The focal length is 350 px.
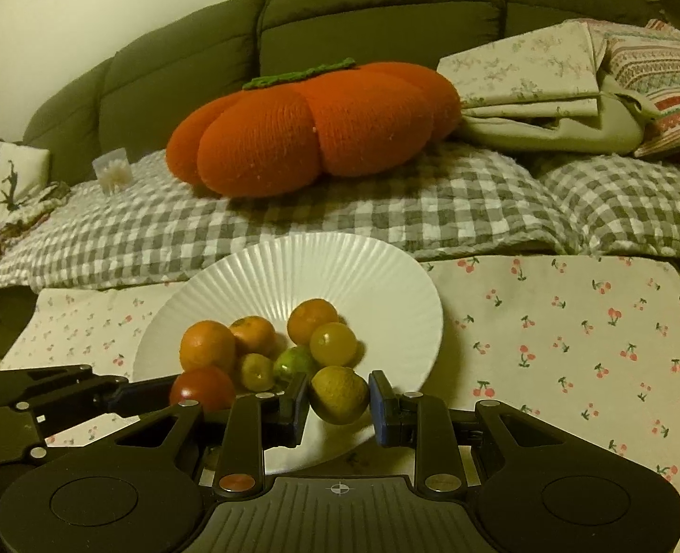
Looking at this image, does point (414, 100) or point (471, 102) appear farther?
point (471, 102)

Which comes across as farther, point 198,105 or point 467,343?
point 198,105

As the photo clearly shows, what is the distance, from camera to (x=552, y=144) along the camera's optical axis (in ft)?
1.22

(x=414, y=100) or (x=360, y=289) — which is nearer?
(x=360, y=289)

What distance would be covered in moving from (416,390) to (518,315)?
126mm

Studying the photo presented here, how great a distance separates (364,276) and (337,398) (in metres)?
0.15

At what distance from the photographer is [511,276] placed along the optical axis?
25.5 centimetres

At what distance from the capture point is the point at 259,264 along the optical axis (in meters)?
0.30

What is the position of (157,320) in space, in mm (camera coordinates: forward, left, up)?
(247, 142, -33)

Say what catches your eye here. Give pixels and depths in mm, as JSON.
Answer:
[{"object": "white fluted plate", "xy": [341, 272], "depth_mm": 276}, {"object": "yellow-green citrus", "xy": [341, 394], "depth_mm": 126}, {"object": "tomato", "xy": [202, 389], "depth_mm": 162}]

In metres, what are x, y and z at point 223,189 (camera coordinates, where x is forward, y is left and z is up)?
(0.324, 0.113, 0.086)

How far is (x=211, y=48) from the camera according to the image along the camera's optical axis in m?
0.73

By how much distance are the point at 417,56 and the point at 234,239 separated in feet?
1.93

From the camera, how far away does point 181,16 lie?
2.697 feet

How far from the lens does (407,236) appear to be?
0.30m

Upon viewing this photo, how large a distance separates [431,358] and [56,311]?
48.6cm

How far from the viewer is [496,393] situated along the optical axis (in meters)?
0.19

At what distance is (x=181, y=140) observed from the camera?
0.35 meters
